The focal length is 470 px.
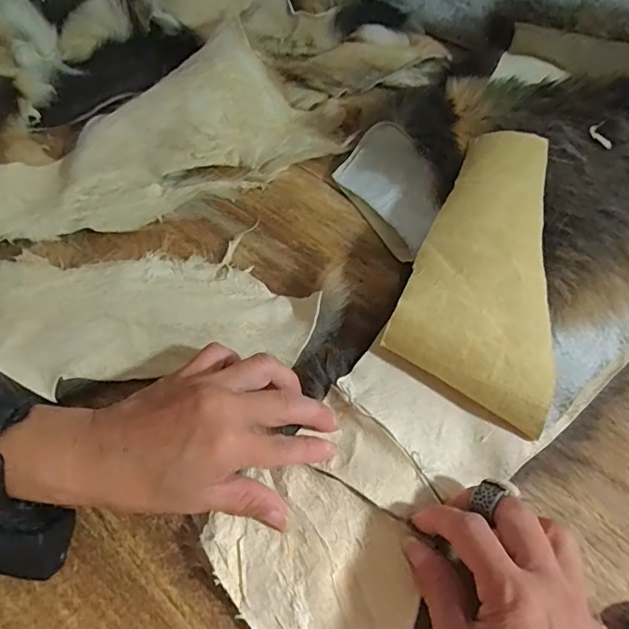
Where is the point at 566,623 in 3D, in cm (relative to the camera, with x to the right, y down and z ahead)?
(10.5, 12.9, 19.7)

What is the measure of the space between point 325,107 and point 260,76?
68 millimetres

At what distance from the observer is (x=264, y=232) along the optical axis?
0.39 m

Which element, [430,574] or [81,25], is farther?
[81,25]

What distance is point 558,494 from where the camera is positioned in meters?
0.28

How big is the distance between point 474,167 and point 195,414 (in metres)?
0.27

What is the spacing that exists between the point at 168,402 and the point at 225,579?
0.10 metres

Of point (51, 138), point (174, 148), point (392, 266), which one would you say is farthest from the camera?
point (51, 138)

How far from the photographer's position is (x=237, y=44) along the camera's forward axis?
1.356ft

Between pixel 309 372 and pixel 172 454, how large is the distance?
10.9cm

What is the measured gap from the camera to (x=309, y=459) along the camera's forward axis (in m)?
0.27

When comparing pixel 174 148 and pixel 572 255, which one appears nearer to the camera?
pixel 572 255

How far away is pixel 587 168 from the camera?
1.172ft

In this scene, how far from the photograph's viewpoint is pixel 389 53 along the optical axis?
19.03 inches

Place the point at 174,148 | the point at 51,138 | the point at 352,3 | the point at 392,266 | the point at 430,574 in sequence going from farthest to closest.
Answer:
the point at 352,3 > the point at 51,138 > the point at 174,148 > the point at 392,266 > the point at 430,574

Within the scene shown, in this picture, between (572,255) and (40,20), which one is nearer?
(572,255)

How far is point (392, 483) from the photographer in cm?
27.1

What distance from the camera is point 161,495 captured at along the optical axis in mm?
229

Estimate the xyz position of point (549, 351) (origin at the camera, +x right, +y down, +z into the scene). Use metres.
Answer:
(0.142, 0.022, 0.285)

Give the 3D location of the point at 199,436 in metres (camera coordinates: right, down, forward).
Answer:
(-0.056, 0.060, 0.229)

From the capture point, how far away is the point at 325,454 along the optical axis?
277 millimetres

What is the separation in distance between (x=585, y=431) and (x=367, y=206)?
23.3 cm

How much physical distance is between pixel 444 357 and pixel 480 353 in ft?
0.07
